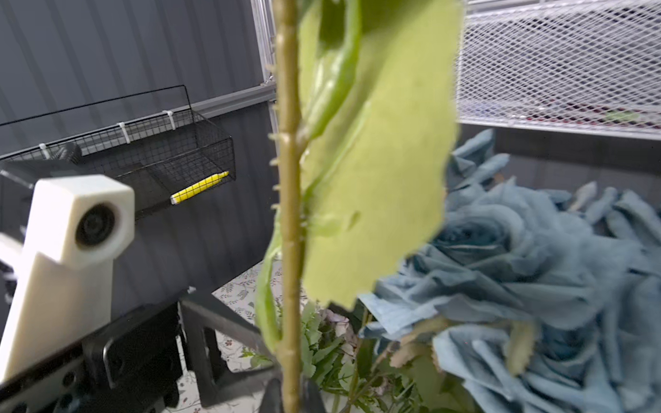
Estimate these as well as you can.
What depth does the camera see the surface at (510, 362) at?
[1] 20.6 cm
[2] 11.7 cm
2

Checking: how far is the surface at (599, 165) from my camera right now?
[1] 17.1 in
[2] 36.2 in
1

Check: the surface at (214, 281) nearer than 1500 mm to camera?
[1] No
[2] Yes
2

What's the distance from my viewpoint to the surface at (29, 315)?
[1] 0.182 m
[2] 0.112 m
2

